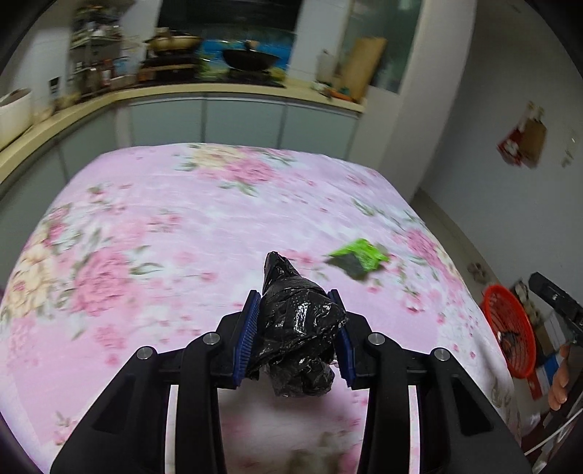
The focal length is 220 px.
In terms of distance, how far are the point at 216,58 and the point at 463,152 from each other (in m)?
2.20

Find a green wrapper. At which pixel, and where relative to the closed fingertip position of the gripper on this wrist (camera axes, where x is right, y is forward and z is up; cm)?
(359,257), offset (6.9, 8.9, 1.9)

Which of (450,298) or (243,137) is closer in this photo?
(450,298)

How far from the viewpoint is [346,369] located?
0.224 feet

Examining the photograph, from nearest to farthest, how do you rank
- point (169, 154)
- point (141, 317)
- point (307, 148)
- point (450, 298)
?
point (141, 317) < point (450, 298) < point (169, 154) < point (307, 148)

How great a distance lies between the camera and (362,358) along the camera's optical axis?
0.07m

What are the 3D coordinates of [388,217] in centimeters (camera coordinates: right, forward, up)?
(15.6, 33.4, 4.0)

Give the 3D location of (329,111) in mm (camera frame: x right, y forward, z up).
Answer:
(184, 926, 620)

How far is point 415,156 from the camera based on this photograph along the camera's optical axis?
2.920ft

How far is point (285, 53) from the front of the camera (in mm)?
1062

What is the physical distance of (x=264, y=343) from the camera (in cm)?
8.7

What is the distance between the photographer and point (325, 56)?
106.7cm

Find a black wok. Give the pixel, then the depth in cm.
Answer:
(251,60), 81.3 cm

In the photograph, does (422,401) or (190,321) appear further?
(190,321)

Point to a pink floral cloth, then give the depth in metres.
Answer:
(164, 226), 0.227 metres

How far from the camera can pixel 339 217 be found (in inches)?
11.95

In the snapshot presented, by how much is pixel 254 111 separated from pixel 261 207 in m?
0.79

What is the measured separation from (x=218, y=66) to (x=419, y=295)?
1545mm

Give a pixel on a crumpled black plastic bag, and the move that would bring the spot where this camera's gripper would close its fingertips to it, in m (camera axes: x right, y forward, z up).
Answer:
[297, 328], offset (0.003, -0.045, 0.000)

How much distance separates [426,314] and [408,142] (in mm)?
889

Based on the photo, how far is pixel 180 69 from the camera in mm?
730
